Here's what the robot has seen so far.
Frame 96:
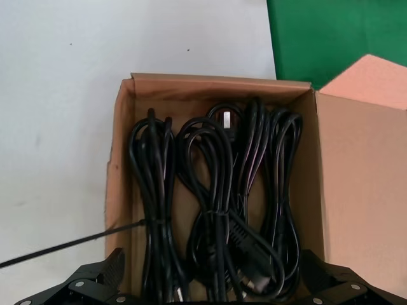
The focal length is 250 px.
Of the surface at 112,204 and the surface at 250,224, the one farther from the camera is the surface at 250,224.
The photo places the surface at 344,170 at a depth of 25.2 centimeters.
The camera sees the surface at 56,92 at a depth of 25.3 centimeters.
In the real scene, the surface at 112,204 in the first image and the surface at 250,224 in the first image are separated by 14.8 centimeters, point to point.
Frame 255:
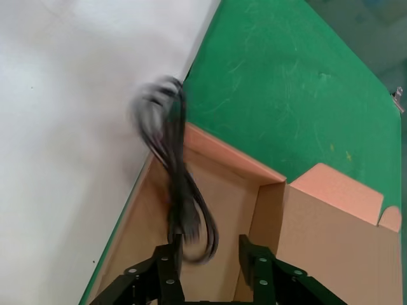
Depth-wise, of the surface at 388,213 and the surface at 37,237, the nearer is the surface at 37,237.
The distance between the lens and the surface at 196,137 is 29.2 centimeters.
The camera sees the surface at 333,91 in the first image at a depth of 25.2 centimeters.
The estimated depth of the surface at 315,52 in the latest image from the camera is 54.2 centimeters.
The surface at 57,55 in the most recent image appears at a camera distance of 28.1 centimeters.
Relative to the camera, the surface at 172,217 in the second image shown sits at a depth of 27.6 centimeters.
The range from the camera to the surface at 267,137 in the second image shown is 41.0 centimeters.
